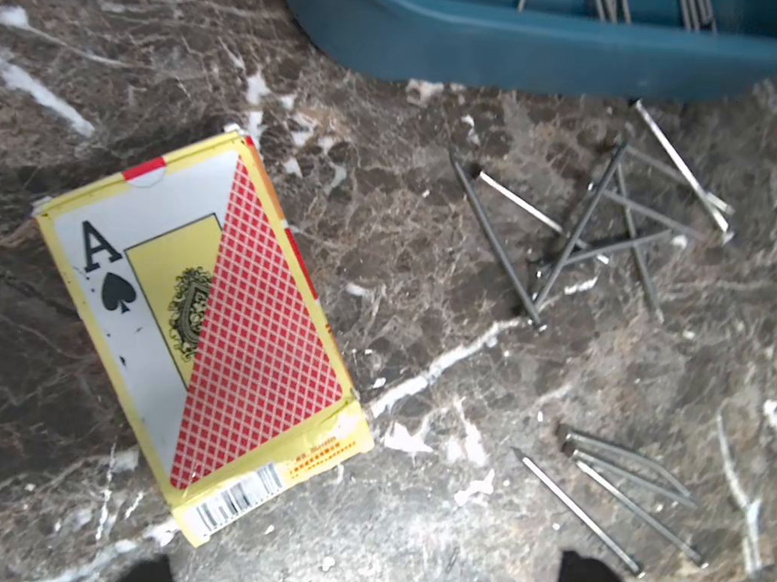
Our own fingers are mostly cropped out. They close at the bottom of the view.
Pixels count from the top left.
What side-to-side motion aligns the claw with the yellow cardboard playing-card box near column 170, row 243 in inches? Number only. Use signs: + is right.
-2.4
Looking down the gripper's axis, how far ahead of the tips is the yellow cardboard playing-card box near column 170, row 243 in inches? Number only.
3.3
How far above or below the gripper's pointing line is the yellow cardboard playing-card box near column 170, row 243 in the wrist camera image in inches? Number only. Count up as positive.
+1.2
